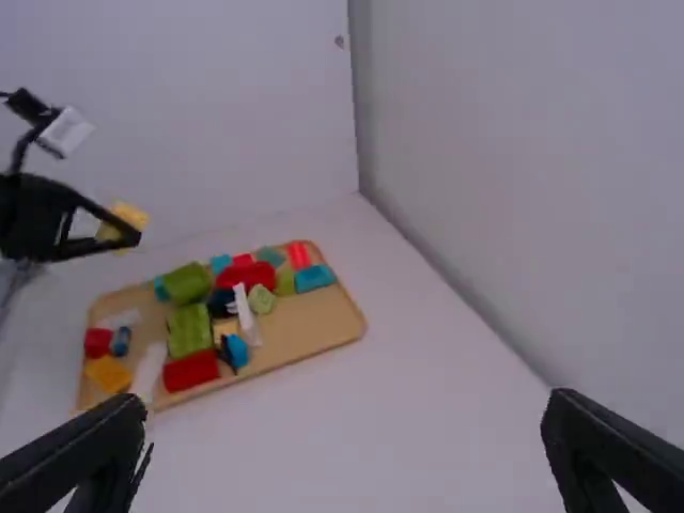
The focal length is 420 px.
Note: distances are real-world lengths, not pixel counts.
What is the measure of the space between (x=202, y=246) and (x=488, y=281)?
519mm

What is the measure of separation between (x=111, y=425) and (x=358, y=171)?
854mm

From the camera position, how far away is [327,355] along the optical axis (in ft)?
1.83

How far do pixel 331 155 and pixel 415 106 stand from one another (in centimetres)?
24.8

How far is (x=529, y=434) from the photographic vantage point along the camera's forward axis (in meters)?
0.45

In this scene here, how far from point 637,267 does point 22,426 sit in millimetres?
690

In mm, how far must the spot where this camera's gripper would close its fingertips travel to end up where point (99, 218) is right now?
336

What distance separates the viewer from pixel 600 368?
0.44m

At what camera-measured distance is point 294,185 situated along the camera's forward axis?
85.4 cm

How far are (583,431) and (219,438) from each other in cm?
46.5

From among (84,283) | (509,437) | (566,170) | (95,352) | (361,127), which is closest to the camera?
(566,170)

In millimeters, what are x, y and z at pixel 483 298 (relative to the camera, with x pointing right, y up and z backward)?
(206, -55, -616)

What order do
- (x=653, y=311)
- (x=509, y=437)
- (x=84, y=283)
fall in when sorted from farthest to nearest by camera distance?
(x=84, y=283)
(x=509, y=437)
(x=653, y=311)

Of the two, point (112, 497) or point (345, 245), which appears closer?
point (112, 497)

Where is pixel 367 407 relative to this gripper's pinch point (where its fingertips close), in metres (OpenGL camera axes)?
(0.027, -0.136, -0.395)

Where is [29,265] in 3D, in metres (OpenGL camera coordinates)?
(-0.559, -0.007, -0.739)

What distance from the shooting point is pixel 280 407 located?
498mm

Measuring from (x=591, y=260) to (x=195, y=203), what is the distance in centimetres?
66.3

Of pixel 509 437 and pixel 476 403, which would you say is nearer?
pixel 509 437

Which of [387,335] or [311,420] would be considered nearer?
[311,420]

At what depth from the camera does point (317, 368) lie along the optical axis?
21.31 inches

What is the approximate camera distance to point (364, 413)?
0.48 meters

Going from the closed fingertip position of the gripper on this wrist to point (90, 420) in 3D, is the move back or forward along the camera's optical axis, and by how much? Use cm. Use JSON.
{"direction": "back", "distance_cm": 1.7}

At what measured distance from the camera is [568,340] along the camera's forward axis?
47.8 centimetres

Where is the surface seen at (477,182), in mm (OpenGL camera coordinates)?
(177, 105, -553)

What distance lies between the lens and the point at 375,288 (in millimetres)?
660

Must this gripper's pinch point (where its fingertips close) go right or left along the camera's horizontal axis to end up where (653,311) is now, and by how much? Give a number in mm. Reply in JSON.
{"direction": "right", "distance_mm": 275}
